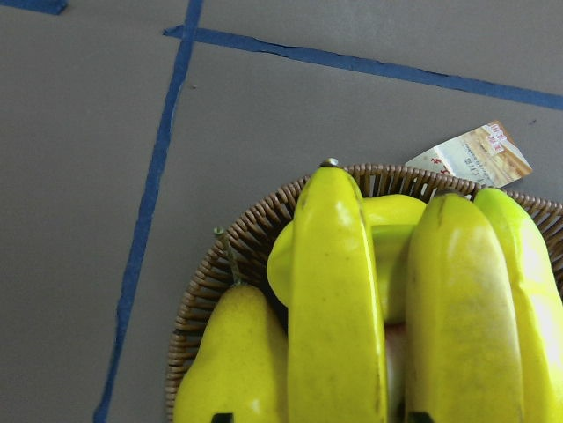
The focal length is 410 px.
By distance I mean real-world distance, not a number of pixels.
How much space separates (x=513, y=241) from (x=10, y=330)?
0.970 feet

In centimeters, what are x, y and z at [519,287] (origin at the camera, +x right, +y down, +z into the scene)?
(10.1, 3.3, 17.3)

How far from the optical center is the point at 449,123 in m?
0.277

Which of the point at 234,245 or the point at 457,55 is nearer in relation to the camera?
the point at 234,245

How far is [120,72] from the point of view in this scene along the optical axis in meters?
0.277

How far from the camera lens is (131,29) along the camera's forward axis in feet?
0.920

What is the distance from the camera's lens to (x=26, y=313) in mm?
261

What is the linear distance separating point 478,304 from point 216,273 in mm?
133

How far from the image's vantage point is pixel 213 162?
27.2 centimetres

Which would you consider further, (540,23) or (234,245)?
(540,23)

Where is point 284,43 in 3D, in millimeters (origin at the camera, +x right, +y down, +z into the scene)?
(1, -115, 281)

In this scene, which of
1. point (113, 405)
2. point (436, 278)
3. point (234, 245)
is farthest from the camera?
point (113, 405)

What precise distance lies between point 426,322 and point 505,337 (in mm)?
27

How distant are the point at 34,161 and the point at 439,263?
0.258m

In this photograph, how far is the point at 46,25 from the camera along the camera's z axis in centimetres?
28.0

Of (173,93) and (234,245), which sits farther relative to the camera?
(173,93)

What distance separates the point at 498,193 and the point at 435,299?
3.44 inches

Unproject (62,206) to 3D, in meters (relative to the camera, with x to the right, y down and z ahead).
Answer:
(-0.145, -0.002, 0.268)

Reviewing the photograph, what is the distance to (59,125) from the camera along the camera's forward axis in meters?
0.273

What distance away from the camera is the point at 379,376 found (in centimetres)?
14.5

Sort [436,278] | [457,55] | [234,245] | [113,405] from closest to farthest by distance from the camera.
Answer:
[436,278] → [234,245] → [113,405] → [457,55]

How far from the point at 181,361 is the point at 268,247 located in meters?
0.077

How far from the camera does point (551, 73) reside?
28.1 centimetres
